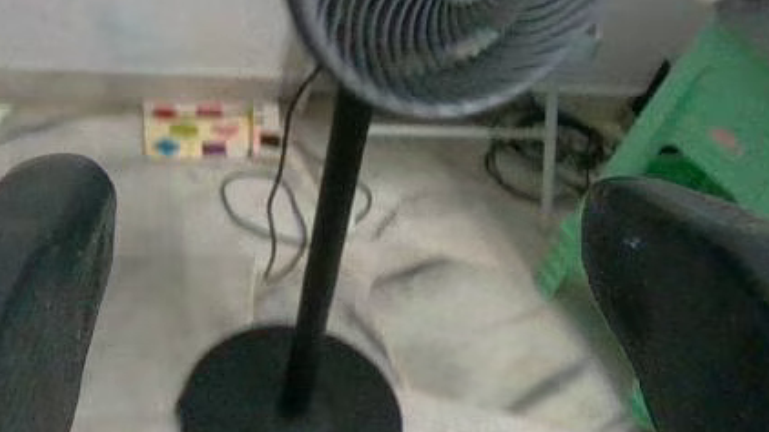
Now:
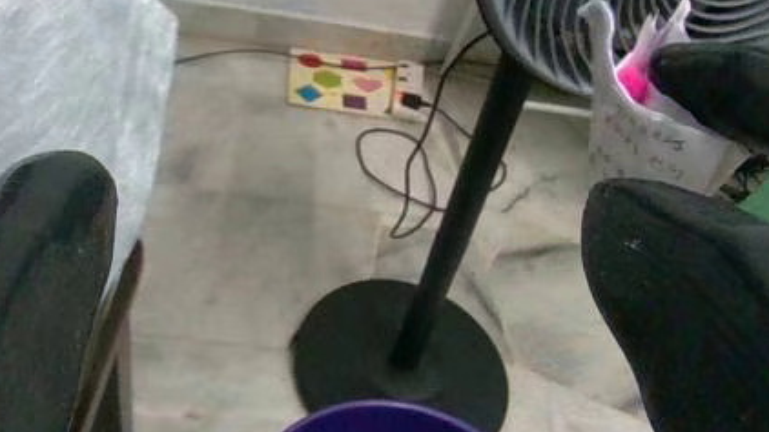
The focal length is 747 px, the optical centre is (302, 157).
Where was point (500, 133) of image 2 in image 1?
[353, 161]
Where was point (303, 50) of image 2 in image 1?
[156, 104]
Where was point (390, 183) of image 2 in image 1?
[257, 226]
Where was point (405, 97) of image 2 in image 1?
[263, 138]
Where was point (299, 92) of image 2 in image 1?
[157, 146]
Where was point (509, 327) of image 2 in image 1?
[394, 351]
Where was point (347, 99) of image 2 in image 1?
[206, 147]
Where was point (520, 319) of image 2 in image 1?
[403, 342]
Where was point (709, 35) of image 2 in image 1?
[521, 46]
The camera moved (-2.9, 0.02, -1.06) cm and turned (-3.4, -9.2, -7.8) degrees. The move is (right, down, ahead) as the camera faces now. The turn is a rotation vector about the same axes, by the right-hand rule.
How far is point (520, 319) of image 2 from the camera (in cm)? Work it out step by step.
In image 1: (403, 342)
Lens distortion: small
Corrected for the turn = (403, 342) rotated by (3.4, 9.2, 7.8) degrees = (502, 321)
Shift in x = 502 - 520 = -18 px
Pixels from centre = 502 - 302 = 200 px
Depth = (focal length * move right - pixels from centre * move ahead) / shift = (747 * (-2.9) - 200 * (-1.06)) / (-18) = (-2166.3 - (-212)) / (-18) = -1954.3 / (-18) = 108.6 cm
